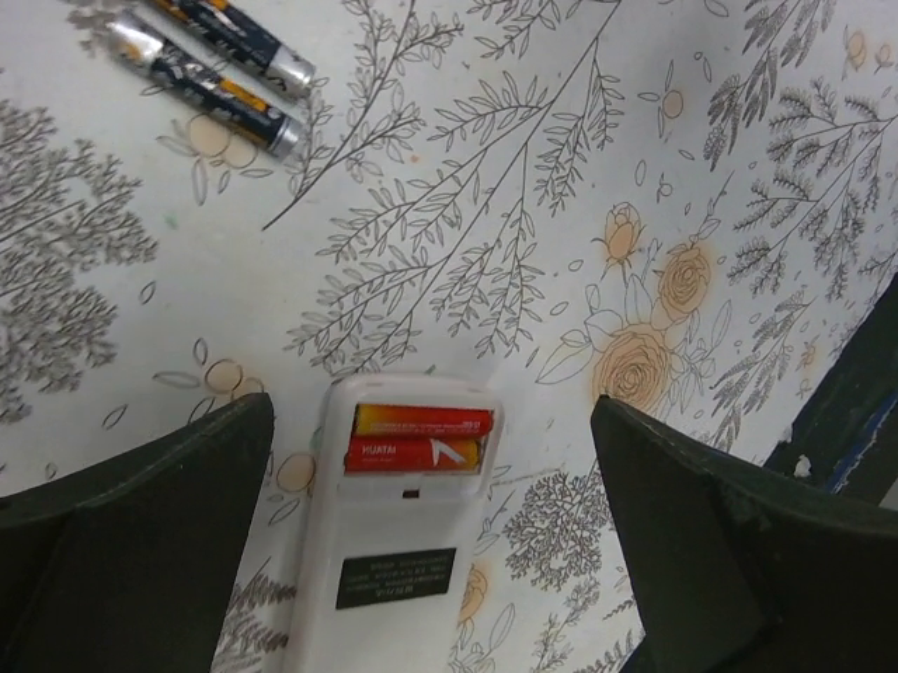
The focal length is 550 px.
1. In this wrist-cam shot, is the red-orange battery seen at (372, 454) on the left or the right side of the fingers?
Left, that's it.
